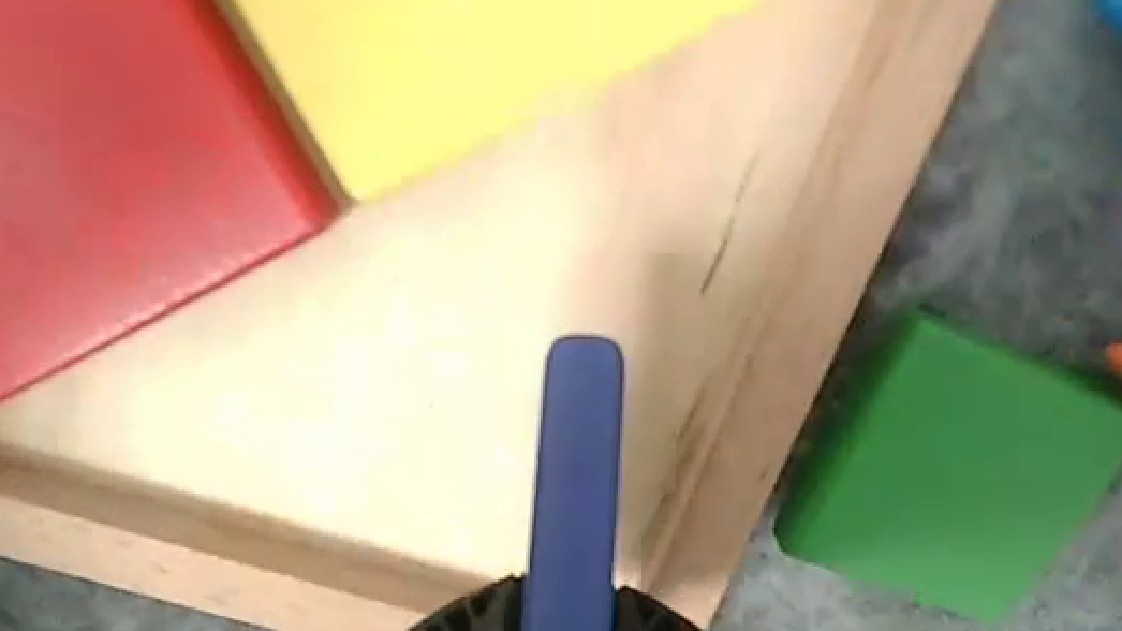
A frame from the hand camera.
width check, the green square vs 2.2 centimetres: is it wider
yep
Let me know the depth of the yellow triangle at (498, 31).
approx. 10.5 centimetres
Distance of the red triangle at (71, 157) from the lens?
approx. 11.4 centimetres
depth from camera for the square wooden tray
approx. 12.0 centimetres
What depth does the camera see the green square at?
approx. 12.6 centimetres
